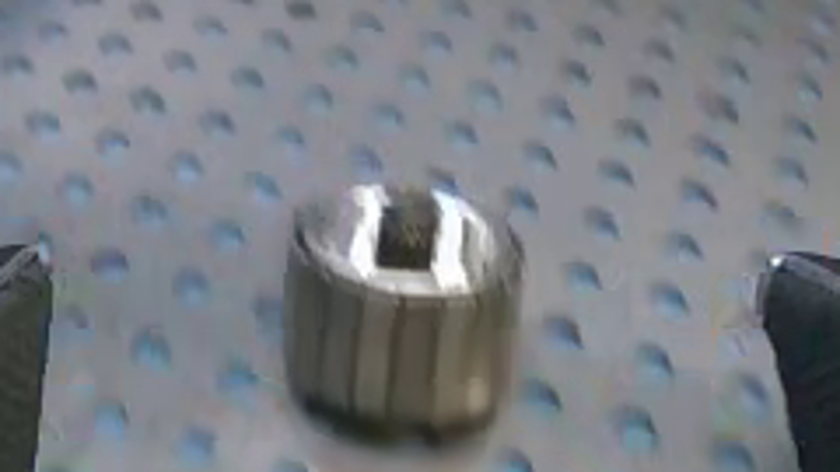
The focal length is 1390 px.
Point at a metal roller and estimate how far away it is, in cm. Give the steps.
Pixel: (397, 274)
Opposite edges: (392, 426), (409, 189)
Span in pixels = √((409 - 392)² + (426 - 189)²) = 238 px
True span ≈ 3.7 cm
Depth = focal length · true span / span in pixels = 1390 · 3.7 / 238 = 21.6 cm
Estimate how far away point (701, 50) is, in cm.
30.5
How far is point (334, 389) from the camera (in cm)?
21.0
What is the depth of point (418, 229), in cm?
21.2
